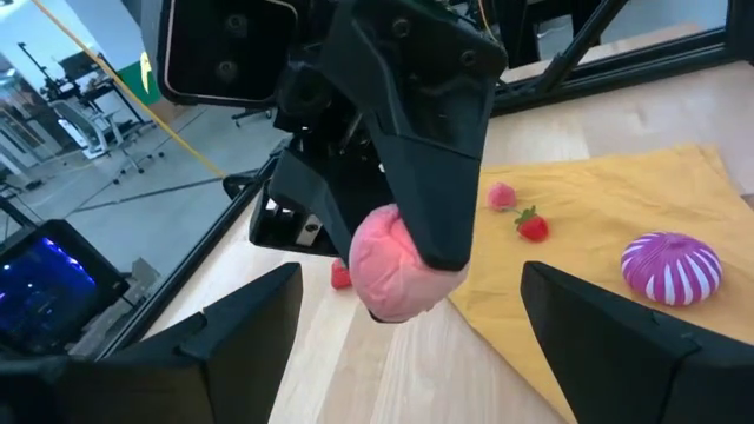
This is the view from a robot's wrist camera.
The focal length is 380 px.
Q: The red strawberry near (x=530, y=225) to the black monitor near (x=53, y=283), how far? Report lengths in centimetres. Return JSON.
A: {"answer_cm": 232.0}
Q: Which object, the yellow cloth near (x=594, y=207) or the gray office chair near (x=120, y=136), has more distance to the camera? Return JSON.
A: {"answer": "gray office chair"}
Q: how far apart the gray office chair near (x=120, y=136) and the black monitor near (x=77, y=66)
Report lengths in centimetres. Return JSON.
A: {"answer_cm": 88.7}
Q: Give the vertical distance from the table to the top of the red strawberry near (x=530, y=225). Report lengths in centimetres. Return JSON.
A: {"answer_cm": 2.1}
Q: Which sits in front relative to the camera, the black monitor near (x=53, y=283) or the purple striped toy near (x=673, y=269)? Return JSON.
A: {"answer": "purple striped toy"}
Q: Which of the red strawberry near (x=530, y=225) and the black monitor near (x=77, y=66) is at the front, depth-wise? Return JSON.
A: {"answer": "red strawberry"}
